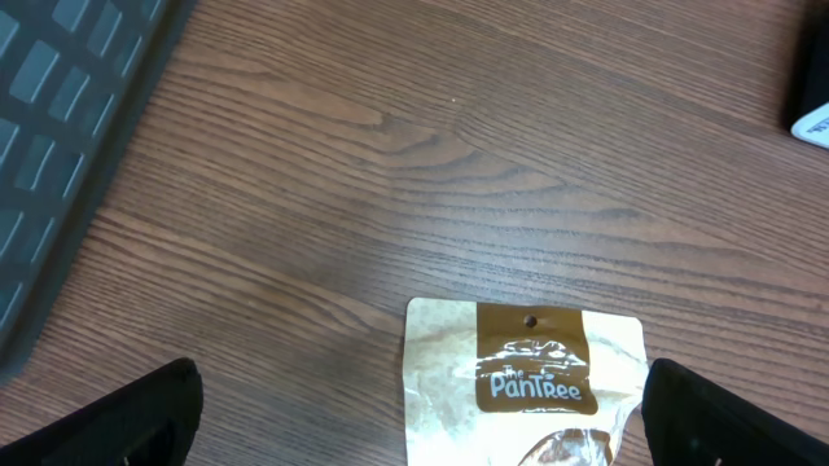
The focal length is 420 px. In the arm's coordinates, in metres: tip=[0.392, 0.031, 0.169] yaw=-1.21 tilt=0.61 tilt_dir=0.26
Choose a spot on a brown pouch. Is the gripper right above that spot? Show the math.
Brown pouch: at (525, 376)
Spot straight below the gripper: (393, 326)
Error right in the image ≈ 0.076 m
Error up in the image ≈ -0.027 m
Image right, in the arm's axes = (cos(yaw), sin(yaw)) = (cos(-1.21), sin(-1.21)) = (0.353, -0.936)
Image up, in the arm's axes = (-sin(yaw), cos(yaw)) = (0.936, 0.353)
Move = error right × image right + error up × image up = 0.076 × (0.353, -0.936) + (-0.027) × (0.936, 0.353) = (0.002, -0.081) m
Goal = tip + move = (0.392, 0.031) + (0.002, -0.081) = (0.394, -0.050) m
Length of the move = √(0.002² + (-0.081)²) = 0.081 m
Lined up (within 0.02 m)? 0.081 ≥ 0.02, so no
